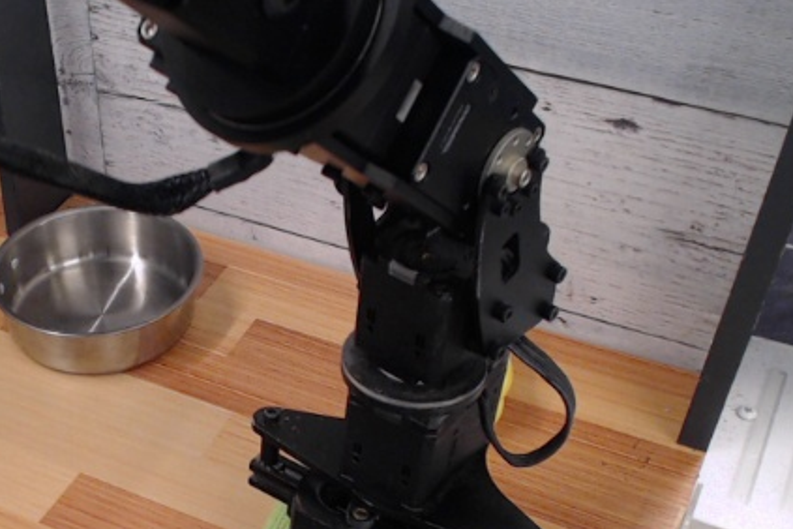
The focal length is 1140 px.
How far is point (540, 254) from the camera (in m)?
0.288
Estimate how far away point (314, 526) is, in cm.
35.6
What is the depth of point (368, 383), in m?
0.305
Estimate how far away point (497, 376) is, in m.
0.336
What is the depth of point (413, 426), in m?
0.312
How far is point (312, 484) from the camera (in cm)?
36.0
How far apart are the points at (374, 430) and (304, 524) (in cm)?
5.0
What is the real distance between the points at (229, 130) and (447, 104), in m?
0.052
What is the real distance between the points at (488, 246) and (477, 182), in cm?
1.7
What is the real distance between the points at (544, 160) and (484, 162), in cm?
2.1
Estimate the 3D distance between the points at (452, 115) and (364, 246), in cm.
6.2
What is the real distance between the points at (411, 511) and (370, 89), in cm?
15.7
